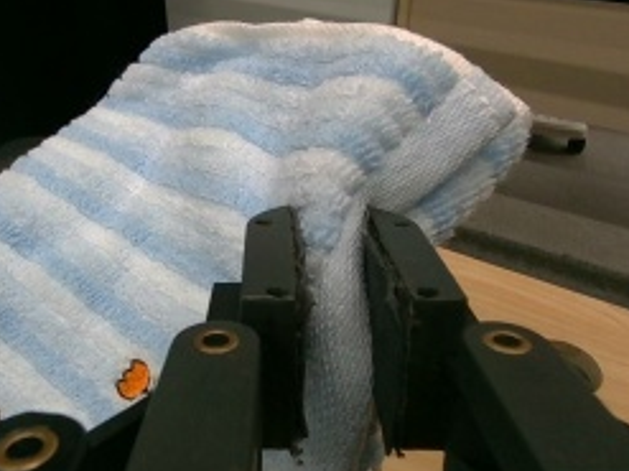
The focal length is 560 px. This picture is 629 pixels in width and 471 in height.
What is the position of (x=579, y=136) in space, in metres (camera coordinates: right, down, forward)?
(0.810, -0.306, 1.742)

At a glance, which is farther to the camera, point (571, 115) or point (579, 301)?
point (571, 115)

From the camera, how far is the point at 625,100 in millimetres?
1227

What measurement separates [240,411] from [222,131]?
10.7 cm

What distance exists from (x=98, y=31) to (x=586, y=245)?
1.334m

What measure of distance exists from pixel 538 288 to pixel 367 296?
408mm

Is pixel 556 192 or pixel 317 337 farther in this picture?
pixel 556 192

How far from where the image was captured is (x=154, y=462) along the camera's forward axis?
0.050 metres

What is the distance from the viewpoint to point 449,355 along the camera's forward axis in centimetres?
7.6

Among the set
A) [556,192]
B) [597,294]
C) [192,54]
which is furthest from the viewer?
[556,192]

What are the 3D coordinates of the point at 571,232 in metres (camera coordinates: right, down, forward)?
(0.658, -0.007, 1.465)

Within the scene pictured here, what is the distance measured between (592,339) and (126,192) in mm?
385

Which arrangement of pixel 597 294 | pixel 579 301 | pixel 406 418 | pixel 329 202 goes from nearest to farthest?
pixel 406 418 → pixel 329 202 → pixel 579 301 → pixel 597 294

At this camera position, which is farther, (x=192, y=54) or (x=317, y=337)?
(x=192, y=54)

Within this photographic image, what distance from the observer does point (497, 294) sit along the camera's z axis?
1.505 feet

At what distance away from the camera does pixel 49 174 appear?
0.153 metres

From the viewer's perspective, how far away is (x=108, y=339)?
4.41 inches

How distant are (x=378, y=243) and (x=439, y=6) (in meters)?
1.337

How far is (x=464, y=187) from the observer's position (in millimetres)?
131

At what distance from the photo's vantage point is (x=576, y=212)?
1.529 meters

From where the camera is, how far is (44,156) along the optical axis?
0.157m

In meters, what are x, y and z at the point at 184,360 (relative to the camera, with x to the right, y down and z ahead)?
(-0.015, 0.015, 0.065)

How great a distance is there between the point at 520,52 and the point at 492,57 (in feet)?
0.205
